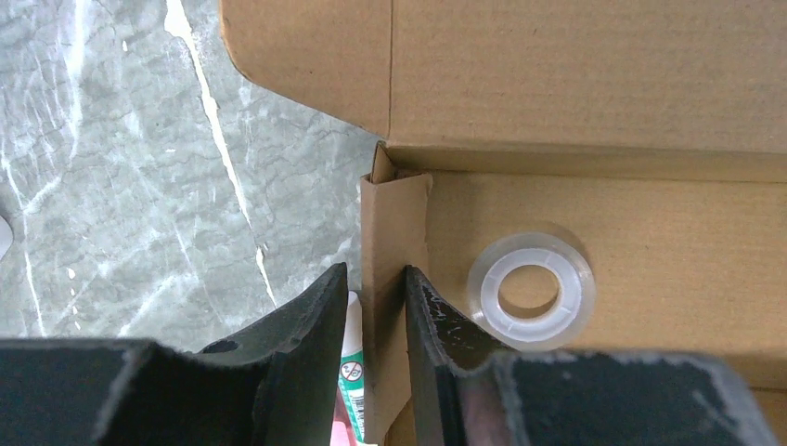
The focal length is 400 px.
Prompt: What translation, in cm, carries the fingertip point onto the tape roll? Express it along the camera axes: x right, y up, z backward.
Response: (7.4, -3.0, -2.8)

